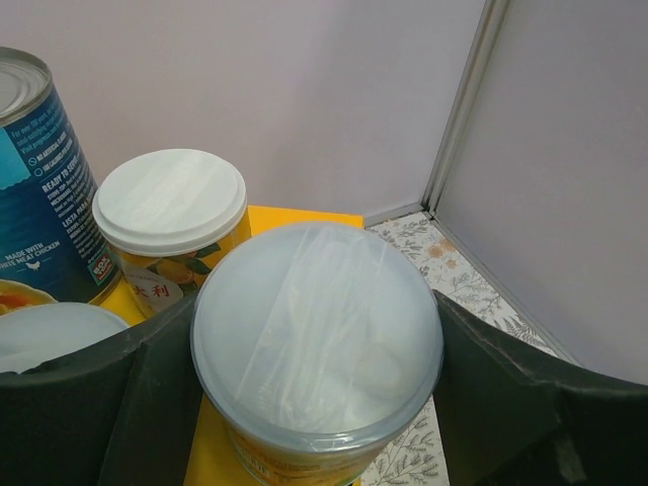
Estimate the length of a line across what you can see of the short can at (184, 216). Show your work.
True size ≈ 6.2 cm
Edges: (113, 251), (244, 187)
Size in pixels = √((244 − 113)² + (251 − 187)²) = 146 px
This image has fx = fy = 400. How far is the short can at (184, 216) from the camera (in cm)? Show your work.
Depth = focal length × true size / size in pixels = 400 × 6.2 / 146 = 17.0 cm
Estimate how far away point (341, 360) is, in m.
0.11
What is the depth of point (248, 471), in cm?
15.4
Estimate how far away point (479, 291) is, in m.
0.69
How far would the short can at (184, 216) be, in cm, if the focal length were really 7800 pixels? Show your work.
Depth = focal length × true size / size in pixels = 7800 × 6.2 / 146 = 331.2 cm
